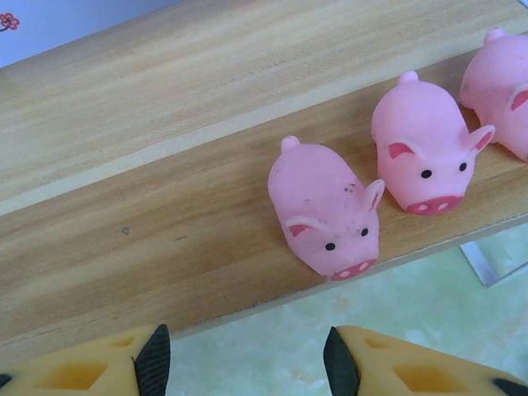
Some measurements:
Question: If I stand where the camera is, which way do I move my hand to go from the pink pig at (495, 79) to the pink pig-shaped toy at (326, 212), right or left? Format: JSON
Answer: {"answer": "left"}

Question: Turned a quarter turn clockwise, would the pink pig-shaped toy at (326, 212) sit above the pink pig at (495, 79) in the picture? Format: JSON
Answer: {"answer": "yes"}

Question: Turn the image upside down: which of the pink pig-shaped toy at (326, 212) or the pink pig at (495, 79) would now appear higher? Format: JSON
Answer: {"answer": "the pink pig-shaped toy"}

Question: If the photo is rotated 90 degrees clockwise, which ends up farther right: the pink pig at (495, 79) or the pink pig-shaped toy at (326, 212)? Format: JSON
Answer: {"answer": "the pink pig"}

